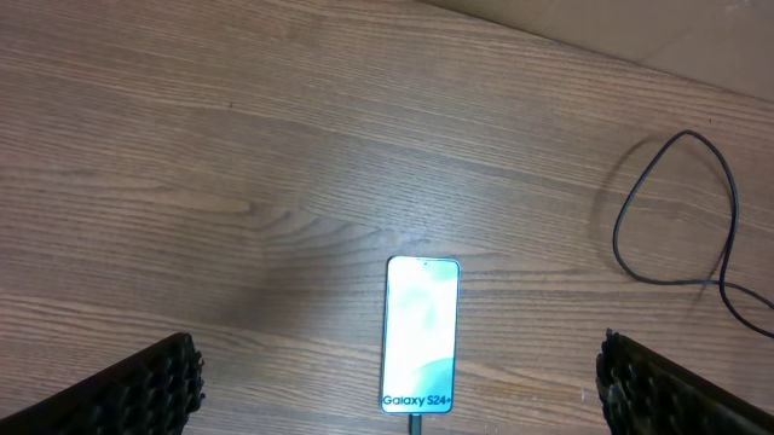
- Identify whether the phone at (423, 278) is left or right of the gripper in the image. Format: JSON
- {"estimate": "right"}
- How much reach is still needed along the approach axis to get level with the phone (m)? Format: JSON
- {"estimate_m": 0.265}
